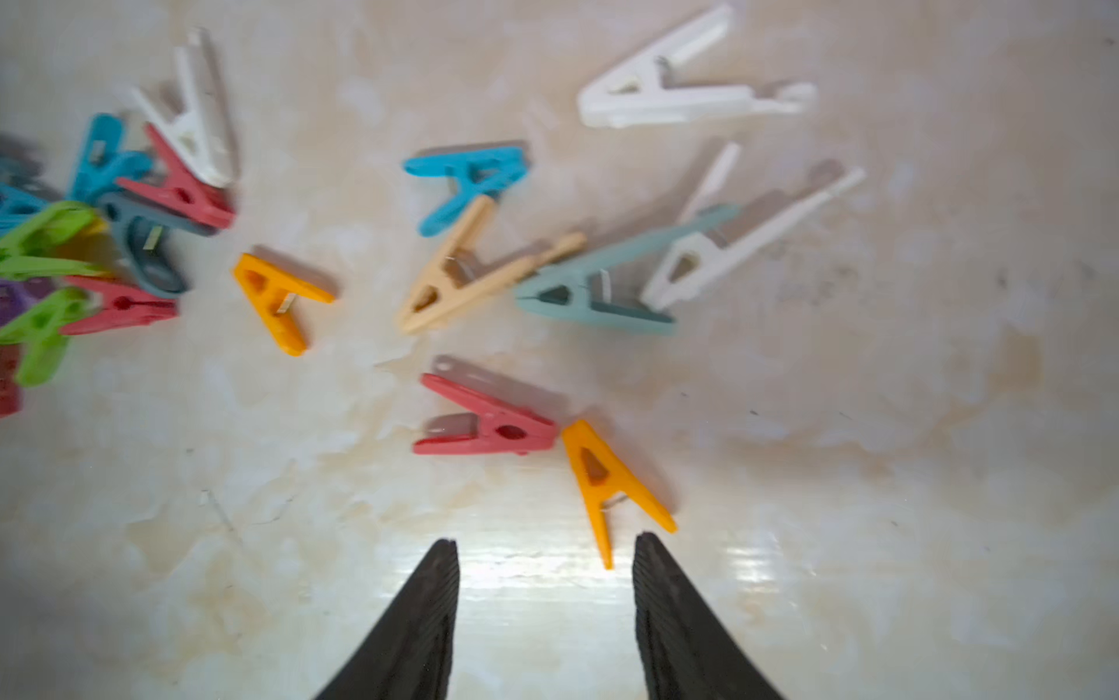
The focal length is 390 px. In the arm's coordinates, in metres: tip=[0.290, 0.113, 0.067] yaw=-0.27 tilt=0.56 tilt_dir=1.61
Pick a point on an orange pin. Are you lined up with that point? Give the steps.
Orange pin: at (605, 485)
Going straight down, the gripper lands at: (578, 497)
Error right in the picture ≈ 0.010 m
Error up in the picture ≈ 0.005 m
Picture right, in the arm's axes = (cos(yaw), sin(yaw)) = (cos(-0.27), sin(-0.27)) = (0.964, -0.267)
Picture up, in the arm's axes = (-sin(yaw), cos(yaw)) = (0.267, 0.964)
Move = error right × picture right + error up × picture up = 0.010 × (0.964, -0.267) + 0.005 × (0.267, 0.964) = (0.011, 0.002) m
Goal = tip + move = (0.290, 0.113) + (0.011, 0.002) = (0.301, 0.115) m
Distance to move = √(0.011² + 0.002²) = 0.011 m
Lined up (within 0.02 m)? 0.011 < 0.02, so yes
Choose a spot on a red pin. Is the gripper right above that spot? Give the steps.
Red pin: at (490, 427)
Going straight down, the gripper lands at: (578, 497)
Error right in the picture ≈ -0.034 m
Error up in the picture ≈ 0.024 m
Picture right, in the arm's axes = (cos(yaw), sin(yaw)) = (cos(-0.27), sin(-0.27)) = (0.964, -0.267)
Picture up, in the arm's axes = (-sin(yaw), cos(yaw)) = (0.267, 0.964)
Move = error right × picture right + error up × picture up = -0.034 × (0.964, -0.267) + 0.024 × (0.267, 0.964) = (-0.026, 0.032) m
Goal = tip + move = (0.290, 0.113) + (-0.026, 0.032) = (0.264, 0.145) m
Distance to move = √((-0.026)² + 0.032²) = 0.041 m
Lined up (within 0.02 m)? 0.041 ≥ 0.02, so no
